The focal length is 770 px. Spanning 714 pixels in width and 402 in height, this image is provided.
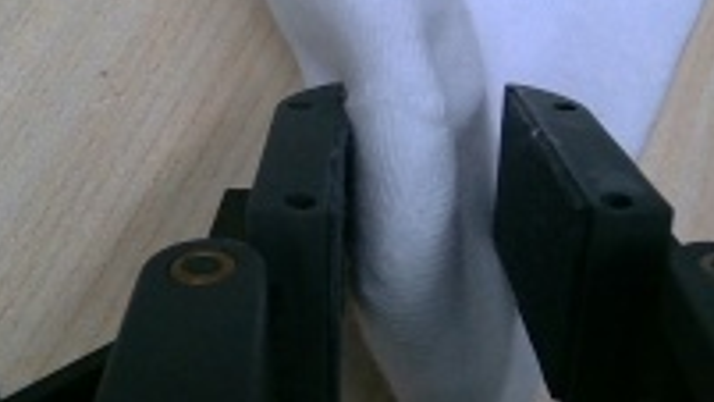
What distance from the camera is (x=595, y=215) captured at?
0.07m

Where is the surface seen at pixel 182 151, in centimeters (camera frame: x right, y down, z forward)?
(-2.5, -0.7, 11.3)

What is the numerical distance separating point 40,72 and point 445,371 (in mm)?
70

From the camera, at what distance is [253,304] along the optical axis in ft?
0.21

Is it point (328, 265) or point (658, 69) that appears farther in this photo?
point (658, 69)

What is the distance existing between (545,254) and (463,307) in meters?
0.02

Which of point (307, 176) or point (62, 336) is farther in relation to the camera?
point (62, 336)

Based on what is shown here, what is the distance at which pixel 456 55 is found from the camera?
0.334 feet

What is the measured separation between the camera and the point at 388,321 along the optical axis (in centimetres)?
9.0

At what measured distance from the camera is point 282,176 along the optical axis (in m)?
0.08

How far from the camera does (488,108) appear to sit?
108 mm

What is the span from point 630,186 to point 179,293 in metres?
0.04

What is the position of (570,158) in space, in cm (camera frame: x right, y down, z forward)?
(2.2, -0.5, 8.0)

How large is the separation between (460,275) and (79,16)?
0.07m

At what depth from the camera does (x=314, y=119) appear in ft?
0.29

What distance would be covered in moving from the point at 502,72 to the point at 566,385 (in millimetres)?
49

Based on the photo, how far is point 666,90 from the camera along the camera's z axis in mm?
126

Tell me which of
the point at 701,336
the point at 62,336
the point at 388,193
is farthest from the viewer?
the point at 62,336

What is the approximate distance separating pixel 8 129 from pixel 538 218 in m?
0.07

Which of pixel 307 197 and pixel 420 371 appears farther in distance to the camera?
pixel 420 371

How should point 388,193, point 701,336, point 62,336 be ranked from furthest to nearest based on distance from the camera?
point 62,336 → point 388,193 → point 701,336

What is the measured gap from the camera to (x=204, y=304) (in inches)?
2.52

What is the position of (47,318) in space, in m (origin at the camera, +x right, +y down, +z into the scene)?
(-0.042, 0.016, 0.107)
